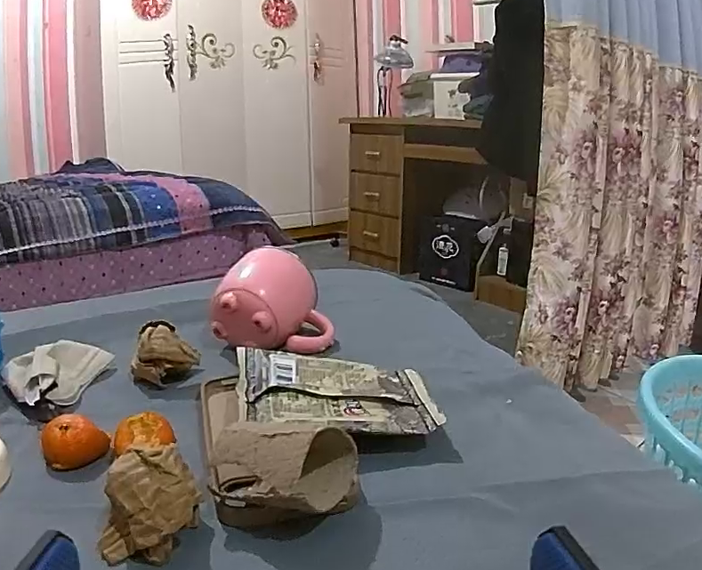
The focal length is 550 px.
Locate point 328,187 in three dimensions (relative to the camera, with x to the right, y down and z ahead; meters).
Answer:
(-0.128, -0.595, 3.293)

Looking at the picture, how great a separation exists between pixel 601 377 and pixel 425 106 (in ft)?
5.756

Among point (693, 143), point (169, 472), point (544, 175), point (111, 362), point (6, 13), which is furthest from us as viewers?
point (6, 13)

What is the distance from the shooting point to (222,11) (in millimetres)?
2638

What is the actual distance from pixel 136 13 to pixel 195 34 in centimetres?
33.6

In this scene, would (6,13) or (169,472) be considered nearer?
(169,472)

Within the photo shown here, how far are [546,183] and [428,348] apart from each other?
89.6 centimetres

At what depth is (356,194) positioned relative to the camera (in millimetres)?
2722

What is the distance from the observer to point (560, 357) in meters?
1.272

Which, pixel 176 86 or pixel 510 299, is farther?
pixel 176 86

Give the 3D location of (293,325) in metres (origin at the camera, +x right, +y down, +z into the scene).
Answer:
(-0.046, 0.033, 0.438)

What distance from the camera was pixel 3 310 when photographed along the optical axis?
3.485ft

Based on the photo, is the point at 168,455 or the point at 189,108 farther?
the point at 189,108

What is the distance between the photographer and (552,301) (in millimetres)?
1239

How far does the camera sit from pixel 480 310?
2114 millimetres

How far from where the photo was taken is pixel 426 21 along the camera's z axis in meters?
2.812

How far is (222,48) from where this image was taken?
2691mm

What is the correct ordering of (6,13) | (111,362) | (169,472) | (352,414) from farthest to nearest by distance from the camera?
1. (6,13)
2. (111,362)
3. (352,414)
4. (169,472)

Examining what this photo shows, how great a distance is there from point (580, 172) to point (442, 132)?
1206mm

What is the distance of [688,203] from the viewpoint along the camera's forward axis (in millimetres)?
1444

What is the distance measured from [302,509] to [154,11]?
282.1 cm

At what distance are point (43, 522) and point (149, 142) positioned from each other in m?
2.619

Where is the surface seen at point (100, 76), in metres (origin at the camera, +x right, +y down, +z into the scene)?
(-1.204, -1.088, 2.394)
